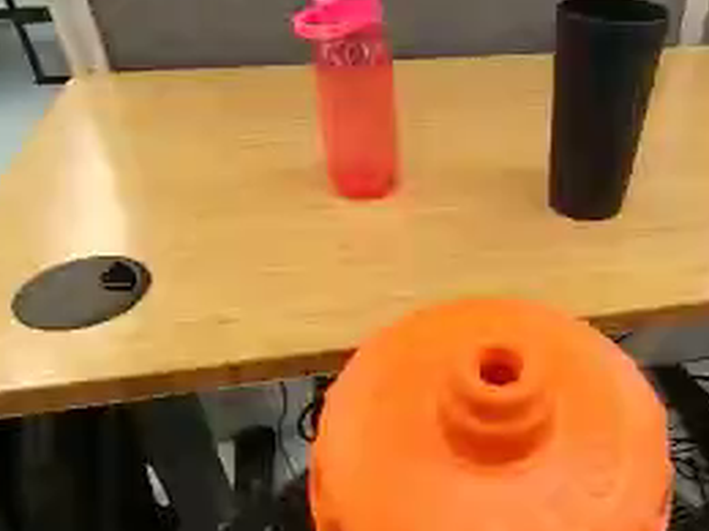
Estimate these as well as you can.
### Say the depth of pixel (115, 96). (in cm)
88.8 centimeters, roughly.

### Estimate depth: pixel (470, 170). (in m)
About 0.668 meters from the camera.

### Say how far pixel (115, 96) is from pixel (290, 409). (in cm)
Around 62.4 centimeters.

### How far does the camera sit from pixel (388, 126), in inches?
Its depth is about 24.0 inches.

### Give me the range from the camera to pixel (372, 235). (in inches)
Around 22.8 inches.

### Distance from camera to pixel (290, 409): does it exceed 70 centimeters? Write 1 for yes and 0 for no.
1

